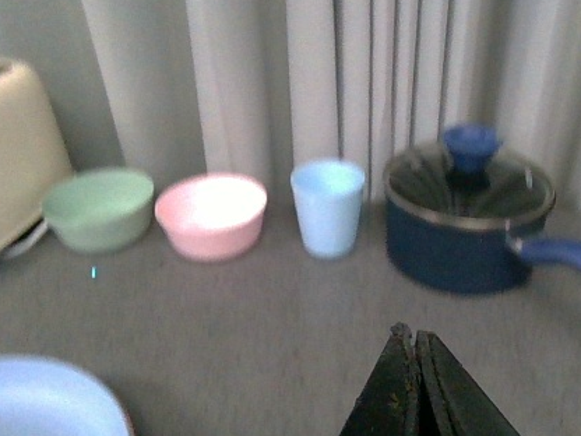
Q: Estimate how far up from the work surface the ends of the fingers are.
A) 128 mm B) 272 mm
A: B
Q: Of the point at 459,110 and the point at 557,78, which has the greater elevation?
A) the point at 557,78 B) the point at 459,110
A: A
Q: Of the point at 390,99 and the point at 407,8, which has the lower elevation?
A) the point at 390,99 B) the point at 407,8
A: A
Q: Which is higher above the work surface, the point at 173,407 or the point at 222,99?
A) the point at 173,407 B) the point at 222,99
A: B
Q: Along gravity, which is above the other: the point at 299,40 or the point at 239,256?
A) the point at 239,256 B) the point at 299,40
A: B
